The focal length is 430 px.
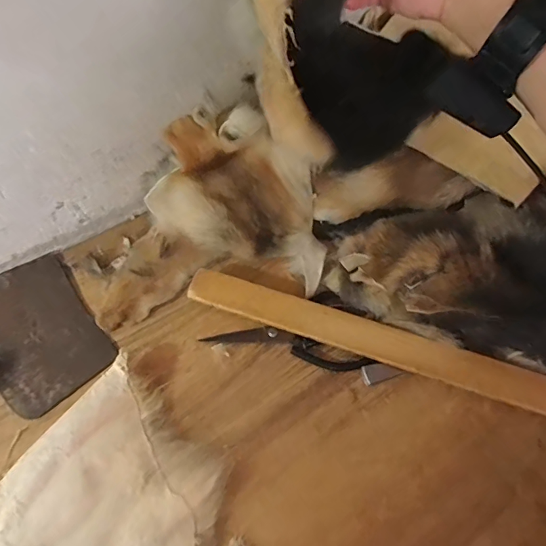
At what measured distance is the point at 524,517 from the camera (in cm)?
42.4

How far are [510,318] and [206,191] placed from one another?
0.417 metres

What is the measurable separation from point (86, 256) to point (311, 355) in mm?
349

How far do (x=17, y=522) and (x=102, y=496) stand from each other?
8.2 cm

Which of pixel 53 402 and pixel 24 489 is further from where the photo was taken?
pixel 53 402

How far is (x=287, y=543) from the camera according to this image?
1.389ft

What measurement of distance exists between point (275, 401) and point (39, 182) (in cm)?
39.1

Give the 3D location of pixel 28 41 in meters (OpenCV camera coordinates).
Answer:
(-0.232, -0.220, 0.429)

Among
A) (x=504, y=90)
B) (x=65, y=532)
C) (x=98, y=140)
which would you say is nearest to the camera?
(x=504, y=90)

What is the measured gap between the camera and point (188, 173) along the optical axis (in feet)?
1.965

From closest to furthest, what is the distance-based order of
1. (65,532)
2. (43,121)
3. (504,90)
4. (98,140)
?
(504,90)
(65,532)
(43,121)
(98,140)

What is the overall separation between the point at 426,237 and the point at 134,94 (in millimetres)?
387

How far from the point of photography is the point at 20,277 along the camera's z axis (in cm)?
61.0

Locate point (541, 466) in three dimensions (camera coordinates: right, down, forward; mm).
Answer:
(291, 211, 447)

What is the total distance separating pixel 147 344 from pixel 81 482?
0.546 feet

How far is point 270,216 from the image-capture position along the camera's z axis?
61.8 centimetres

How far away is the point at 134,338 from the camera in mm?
552

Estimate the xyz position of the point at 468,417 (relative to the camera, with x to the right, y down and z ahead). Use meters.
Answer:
(0.224, 0.165, 0.475)

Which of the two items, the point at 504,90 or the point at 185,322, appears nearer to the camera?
the point at 504,90

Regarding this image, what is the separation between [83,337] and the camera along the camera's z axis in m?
0.562

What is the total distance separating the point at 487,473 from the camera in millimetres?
449

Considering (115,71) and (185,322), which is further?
(185,322)

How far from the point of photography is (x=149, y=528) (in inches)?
16.85
